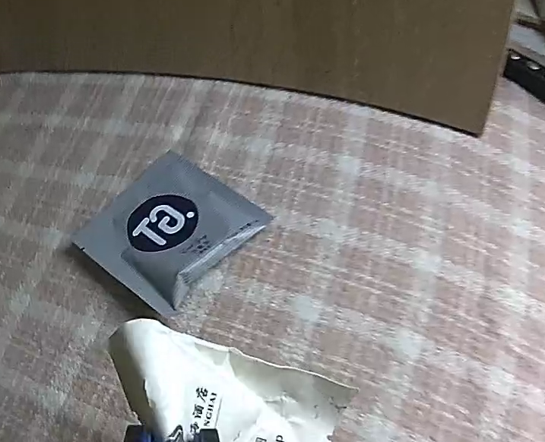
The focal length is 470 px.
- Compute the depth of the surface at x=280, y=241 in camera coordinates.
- about 0.217 m
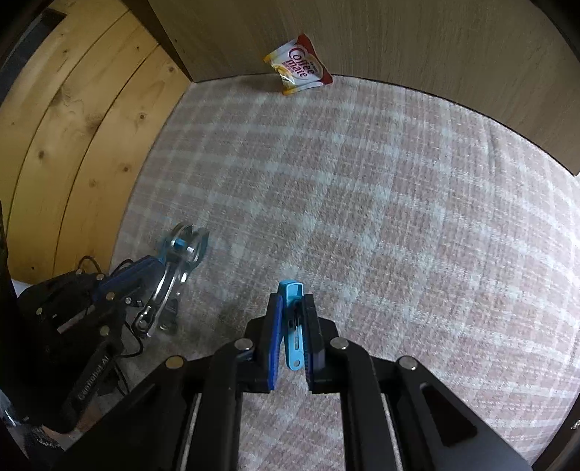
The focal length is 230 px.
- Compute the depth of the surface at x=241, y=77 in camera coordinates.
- about 0.233 m
